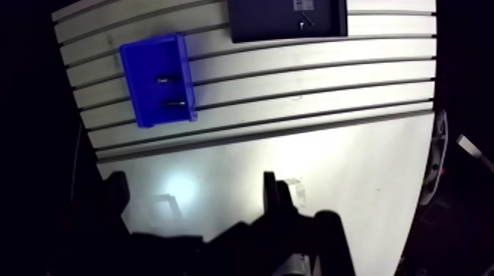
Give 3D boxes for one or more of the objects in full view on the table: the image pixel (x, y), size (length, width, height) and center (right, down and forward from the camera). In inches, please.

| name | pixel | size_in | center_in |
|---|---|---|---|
| blue plastic bin | [157, 73] | [6.3, 4.3, 2.9] | [-5.9, -4.0, 18.9] |

